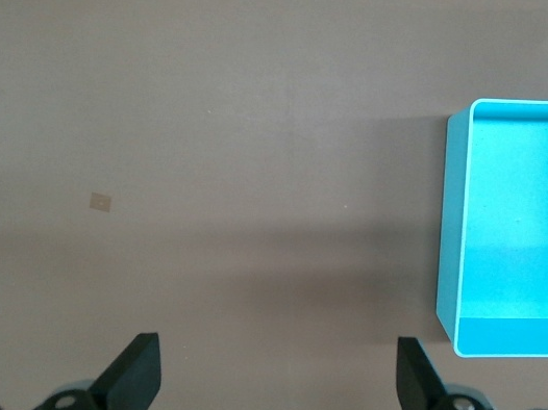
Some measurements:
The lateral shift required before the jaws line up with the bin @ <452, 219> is 8 in right.
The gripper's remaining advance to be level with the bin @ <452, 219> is 15 in.
